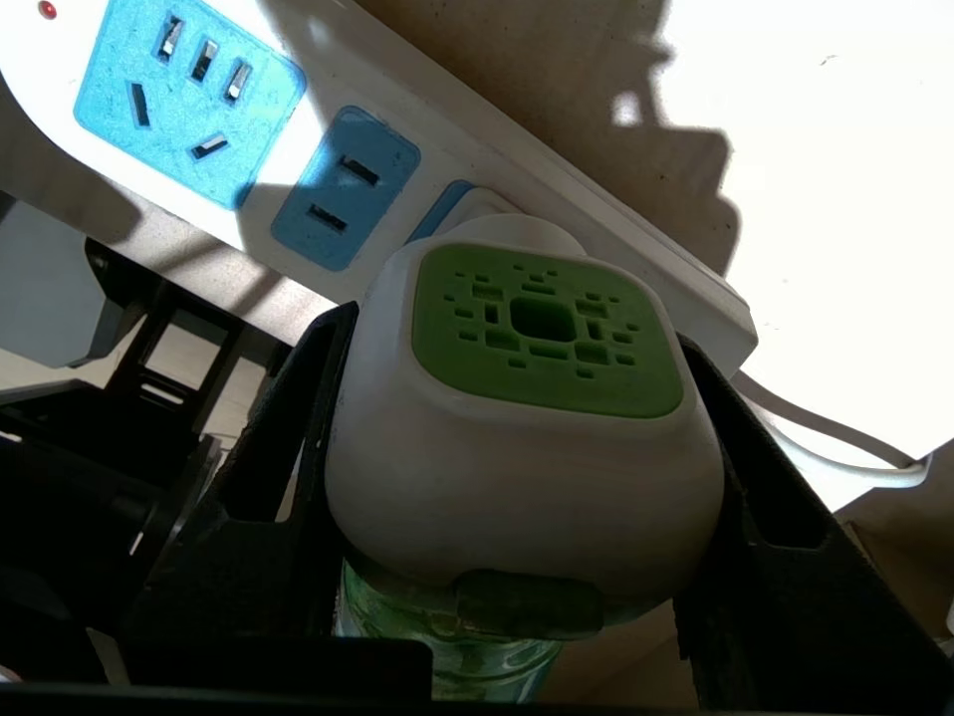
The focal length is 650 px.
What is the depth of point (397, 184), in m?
0.130
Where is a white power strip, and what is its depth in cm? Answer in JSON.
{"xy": [368, 72], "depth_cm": 11.8}
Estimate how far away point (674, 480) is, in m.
0.075
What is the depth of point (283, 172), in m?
0.130
